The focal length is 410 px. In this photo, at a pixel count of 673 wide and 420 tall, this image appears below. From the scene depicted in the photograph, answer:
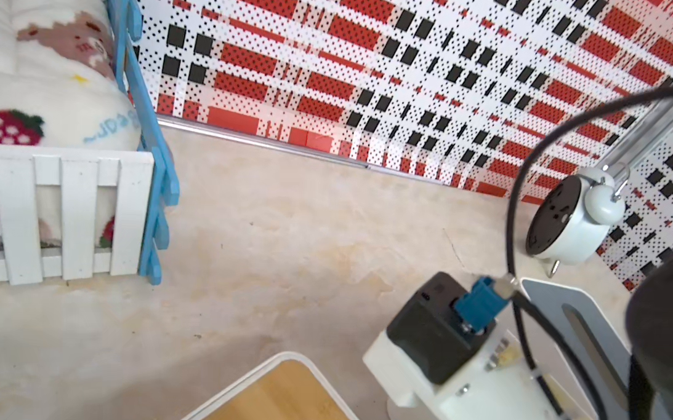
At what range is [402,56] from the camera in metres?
0.584

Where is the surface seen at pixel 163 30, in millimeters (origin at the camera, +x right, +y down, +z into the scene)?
(-193, -185, 472)

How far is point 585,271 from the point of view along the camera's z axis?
2.263 ft

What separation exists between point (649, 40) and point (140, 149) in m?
0.725

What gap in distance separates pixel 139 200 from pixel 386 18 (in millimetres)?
395

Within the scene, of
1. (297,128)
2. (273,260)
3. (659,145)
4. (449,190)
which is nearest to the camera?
(273,260)

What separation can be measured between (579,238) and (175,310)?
51.5 centimetres

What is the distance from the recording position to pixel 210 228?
1.273 feet

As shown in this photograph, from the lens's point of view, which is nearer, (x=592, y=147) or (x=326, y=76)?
(x=326, y=76)

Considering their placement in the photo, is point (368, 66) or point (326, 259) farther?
point (368, 66)

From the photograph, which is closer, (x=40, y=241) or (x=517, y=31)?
(x=40, y=241)

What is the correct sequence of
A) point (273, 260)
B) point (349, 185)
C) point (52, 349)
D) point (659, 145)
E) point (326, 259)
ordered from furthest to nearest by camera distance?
point (659, 145), point (349, 185), point (326, 259), point (273, 260), point (52, 349)

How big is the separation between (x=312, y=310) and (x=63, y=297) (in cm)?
19.9

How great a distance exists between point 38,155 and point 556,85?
69.3 centimetres

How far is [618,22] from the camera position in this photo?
63.9cm

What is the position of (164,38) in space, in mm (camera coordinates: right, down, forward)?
(-195, -179, 477)

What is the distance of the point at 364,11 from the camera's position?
528mm

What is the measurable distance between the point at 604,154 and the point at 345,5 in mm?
573

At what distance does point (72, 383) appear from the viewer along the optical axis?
0.788ft

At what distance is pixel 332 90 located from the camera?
58.6 centimetres

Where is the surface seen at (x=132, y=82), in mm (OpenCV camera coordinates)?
(-160, -92, 325)

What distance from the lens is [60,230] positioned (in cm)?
25.7

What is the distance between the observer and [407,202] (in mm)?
591
